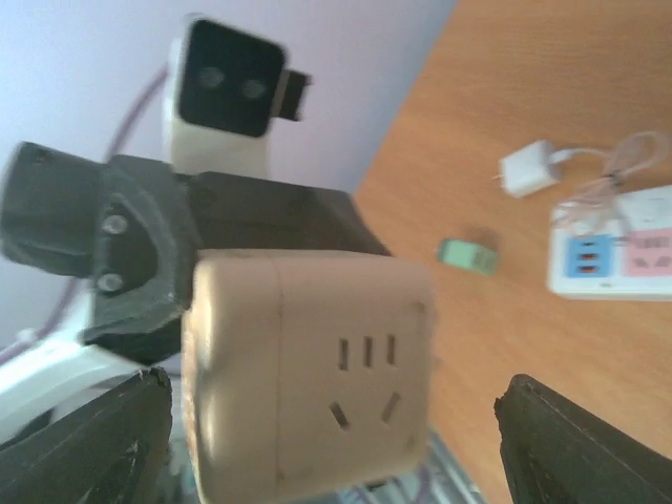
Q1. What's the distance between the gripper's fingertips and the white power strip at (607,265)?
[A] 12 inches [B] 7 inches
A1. [A]

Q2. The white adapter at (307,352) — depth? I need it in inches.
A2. 4 inches

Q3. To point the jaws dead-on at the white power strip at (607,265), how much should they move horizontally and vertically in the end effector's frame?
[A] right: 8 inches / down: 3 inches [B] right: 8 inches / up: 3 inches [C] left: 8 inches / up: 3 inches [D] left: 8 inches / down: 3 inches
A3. [A]

